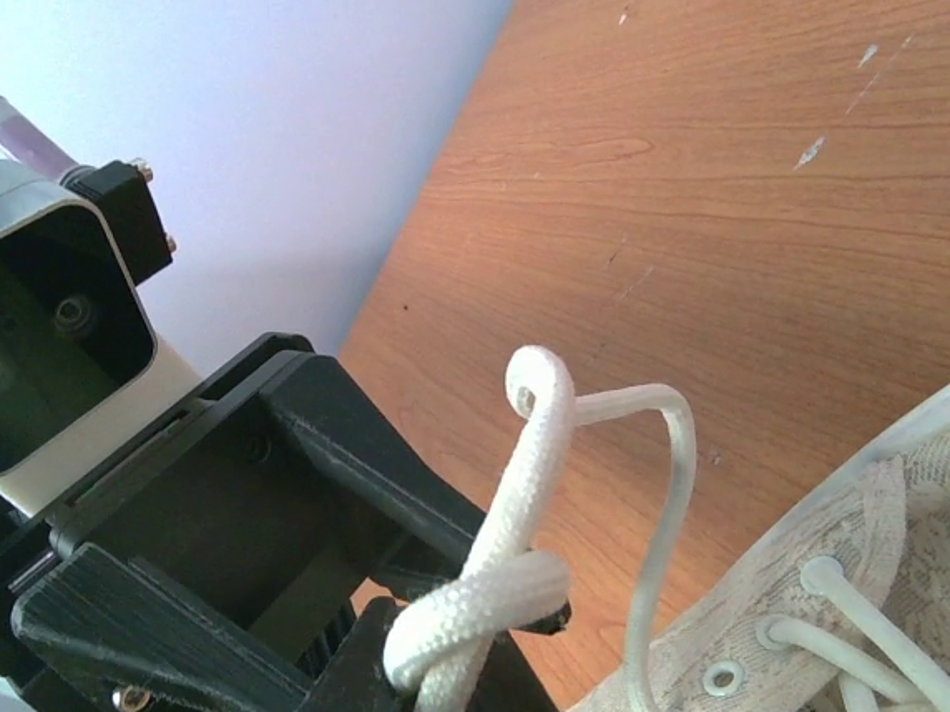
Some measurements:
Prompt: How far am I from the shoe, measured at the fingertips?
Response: Approximately 0.088 m.

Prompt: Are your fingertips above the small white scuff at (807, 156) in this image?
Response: No.

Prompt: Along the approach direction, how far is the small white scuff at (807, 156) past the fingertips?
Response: Around 0.191 m forward.

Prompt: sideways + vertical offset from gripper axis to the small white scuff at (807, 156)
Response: That's 0.143 m right and 0.048 m up.

